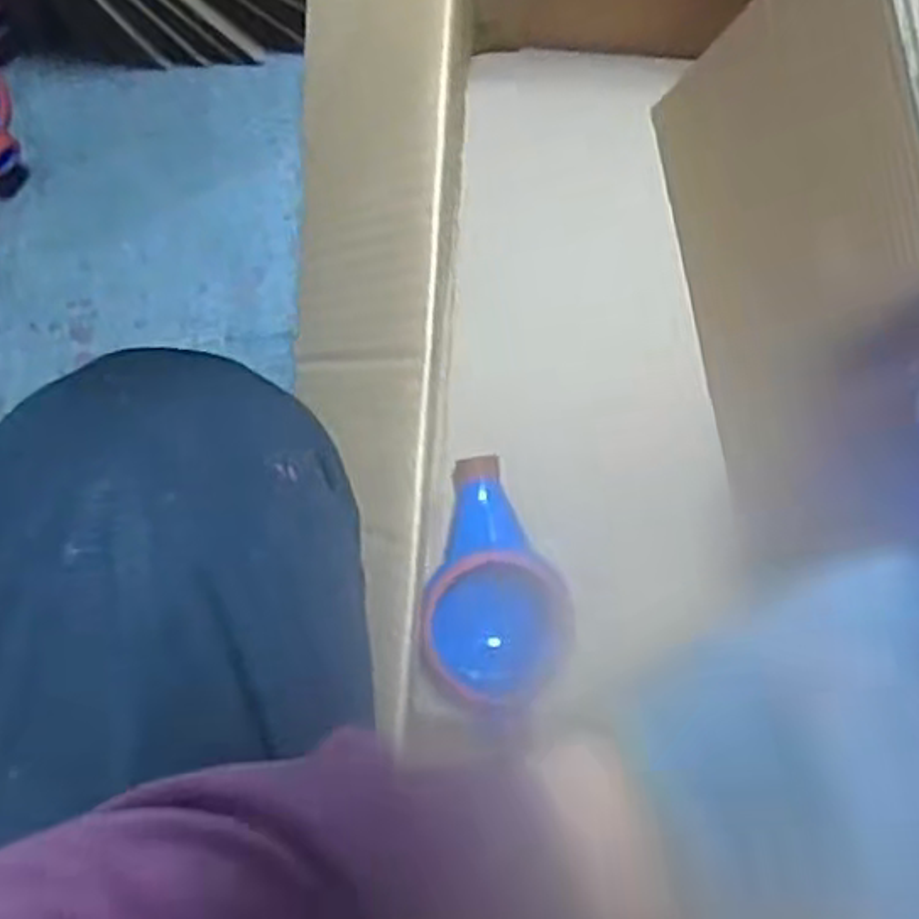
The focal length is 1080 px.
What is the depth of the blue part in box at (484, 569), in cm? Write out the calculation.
Endpoints: (498, 458), (441, 694)
True size ≈ 13.7 cm
Apparent size = √((498 - 441)² + (694 - 458)²) = 243 px
Depth = focal length · true size / apparent size = 1080 · 13.7 / 243 = 60.9 cm
